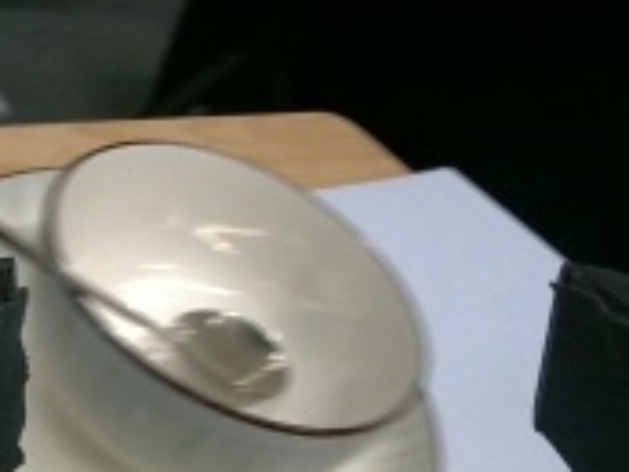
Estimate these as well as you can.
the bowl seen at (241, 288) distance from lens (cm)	26
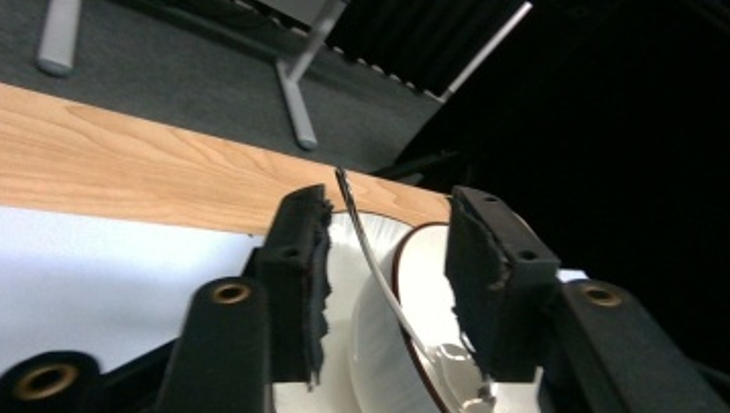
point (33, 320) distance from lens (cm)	14
